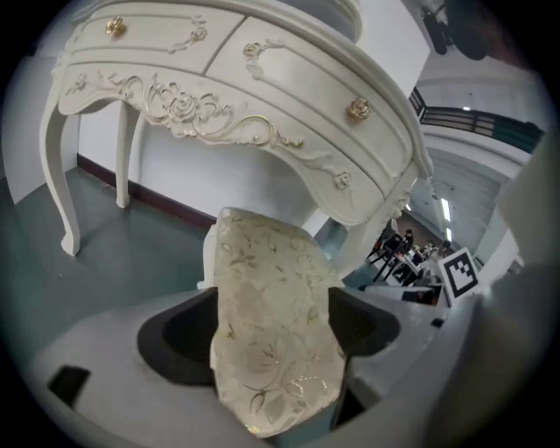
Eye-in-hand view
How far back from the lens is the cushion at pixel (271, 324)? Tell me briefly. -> 11.4 cm from the camera.
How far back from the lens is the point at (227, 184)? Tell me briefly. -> 59.7 cm from the camera.
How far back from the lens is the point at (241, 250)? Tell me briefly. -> 17.6 cm from the camera.
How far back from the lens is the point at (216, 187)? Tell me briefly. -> 60.2 cm from the camera.
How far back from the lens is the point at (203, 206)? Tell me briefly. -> 65.2 cm from the camera.
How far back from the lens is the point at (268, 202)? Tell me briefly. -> 66.8 cm from the camera.
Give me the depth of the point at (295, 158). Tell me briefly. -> Approximately 17.6 cm.
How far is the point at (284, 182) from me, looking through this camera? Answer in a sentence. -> I'd estimate 60.9 cm.
